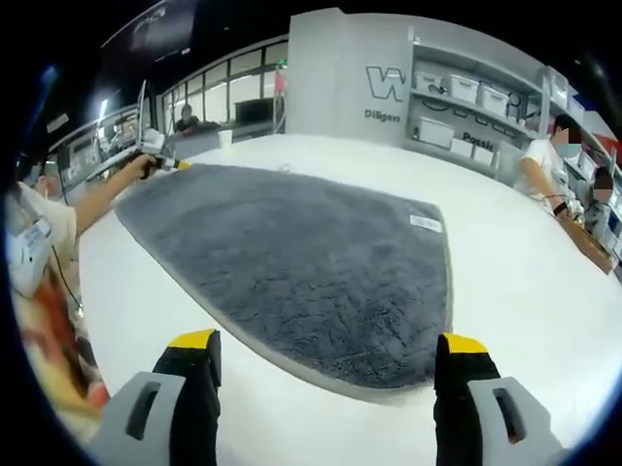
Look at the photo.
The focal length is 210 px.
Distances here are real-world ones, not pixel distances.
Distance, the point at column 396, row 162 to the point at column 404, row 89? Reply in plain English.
Straight-line distance, the point at column 396, row 162 to the point at column 404, row 89: 2.166m.
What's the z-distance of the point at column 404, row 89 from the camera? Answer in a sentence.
The depth of the point at column 404, row 89 is 1.858m.
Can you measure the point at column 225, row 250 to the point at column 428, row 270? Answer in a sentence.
The estimated distance from the point at column 428, row 270 to the point at column 225, row 250 is 0.231m.
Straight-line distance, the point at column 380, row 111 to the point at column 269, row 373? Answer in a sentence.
In the real scene, the point at column 380, row 111 and the point at column 269, row 373 are separated by 2.801m, point to point.
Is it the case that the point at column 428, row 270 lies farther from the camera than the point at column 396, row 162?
no
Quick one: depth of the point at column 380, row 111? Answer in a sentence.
The range from the camera to the point at column 380, row 111 is 2.154m.
